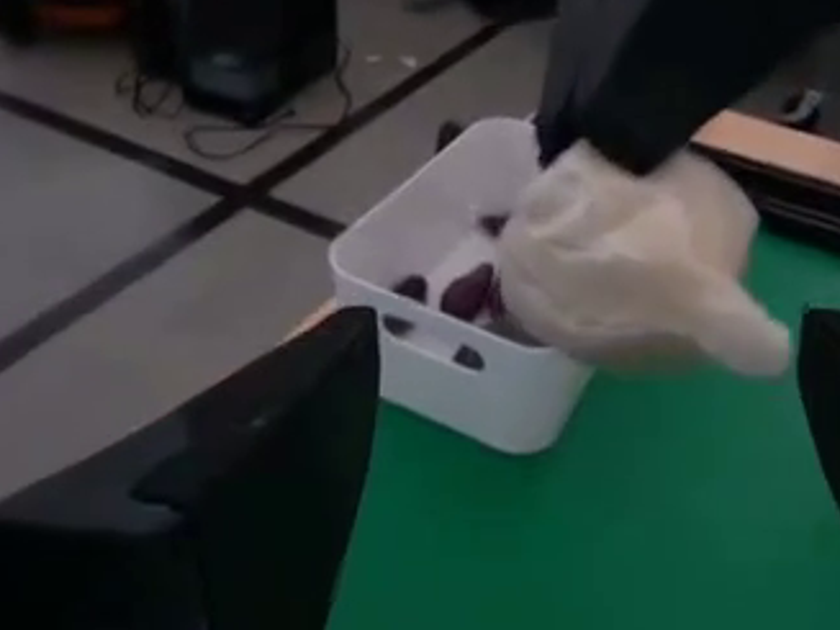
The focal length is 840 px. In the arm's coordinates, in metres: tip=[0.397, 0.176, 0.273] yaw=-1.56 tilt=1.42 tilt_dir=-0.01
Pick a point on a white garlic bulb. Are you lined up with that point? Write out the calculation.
White garlic bulb: at (630, 263)
Where the gripper would land, going straight down: (604, 353)
Gap right in the picture ≈ 0.002 m
Gap up in the picture ≈ 0.001 m
Picture right, in the arm's axes = (cos(yaw), sin(yaw)) = (cos(-1.56), sin(-1.56)) = (0.011, -1.000)
Picture up, in the arm's axes = (-sin(yaw), cos(yaw)) = (1.000, 0.011)
Move = gap right × picture right + gap up × picture up = 0.002 × (0.011, -1.000) + 0.001 × (1.000, 0.011) = (0.001, -0.002) m
New position = tip + move = (0.397, 0.176) + (0.001, -0.002) = (0.398, 0.174) m
Length of the move = √(0.001² + (-0.002)²) = 0.002 m
Lined up (within 0.02 m)? 0.002 < 0.02, so yes
